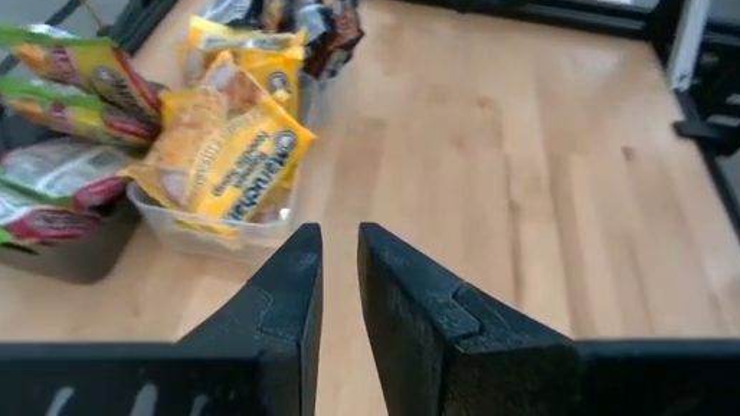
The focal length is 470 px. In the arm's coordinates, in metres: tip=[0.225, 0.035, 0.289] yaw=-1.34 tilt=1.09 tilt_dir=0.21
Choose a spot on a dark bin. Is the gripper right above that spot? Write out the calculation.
Dark bin: pixel (68, 255)
Going straight down, the gripper lands: below the image
Error right in the image ≈ -0.193 m
Error up in the image ≈ 0.140 m
Image right, in the arm's axes = (cos(yaw), sin(yaw)) = (cos(-1.34), sin(-1.34)) = (0.229, -0.973)
Image up, in the arm's axes = (-sin(yaw), cos(yaw)) = (0.973, 0.229)
Move = error right * image right + error up * image up = -0.193 * (0.229, -0.973) + 0.140 * (0.973, 0.229) = (0.092, 0.220) m
Target = tip + move = (0.225, 0.035) + (0.092, 0.220) = (0.317, 0.255) m
Distance to move = sqrt(0.092^2 + 0.220^2) = 0.238 m
Lined up (within 0.02 m)? 0.238 >= 0.02, so no
